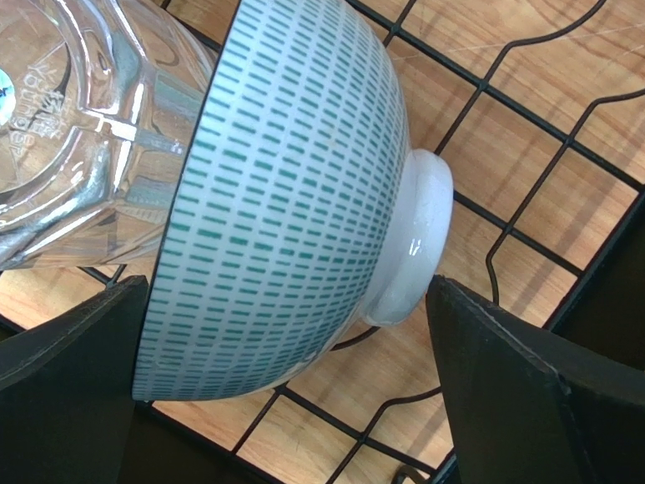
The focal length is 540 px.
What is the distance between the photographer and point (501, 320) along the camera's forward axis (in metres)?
0.110

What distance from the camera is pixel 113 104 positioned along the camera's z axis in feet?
0.315

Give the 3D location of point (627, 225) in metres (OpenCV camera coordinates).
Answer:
(0.104, -0.006, 0.190)

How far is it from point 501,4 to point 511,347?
6.24 inches

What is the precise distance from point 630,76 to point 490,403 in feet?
0.544

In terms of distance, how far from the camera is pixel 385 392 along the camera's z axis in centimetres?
21.9

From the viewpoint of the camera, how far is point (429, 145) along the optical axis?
211mm

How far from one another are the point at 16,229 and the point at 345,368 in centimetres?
14.6

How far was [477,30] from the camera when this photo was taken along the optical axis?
0.206m

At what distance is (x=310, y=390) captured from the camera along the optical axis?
0.215 m

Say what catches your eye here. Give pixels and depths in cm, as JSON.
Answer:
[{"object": "teal bowl", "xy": [289, 182], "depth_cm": 10.4}, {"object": "dish rack", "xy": [642, 269], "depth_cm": 17.4}]

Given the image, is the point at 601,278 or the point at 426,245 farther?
the point at 601,278

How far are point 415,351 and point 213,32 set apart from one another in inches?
5.82

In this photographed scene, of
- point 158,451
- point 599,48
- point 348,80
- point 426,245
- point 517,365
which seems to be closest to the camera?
point 517,365

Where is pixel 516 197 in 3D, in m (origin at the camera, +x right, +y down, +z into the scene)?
(0.075, -0.018, 0.214)

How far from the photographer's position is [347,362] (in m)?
0.217

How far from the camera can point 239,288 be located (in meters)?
0.104

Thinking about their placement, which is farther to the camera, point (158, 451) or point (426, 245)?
point (158, 451)
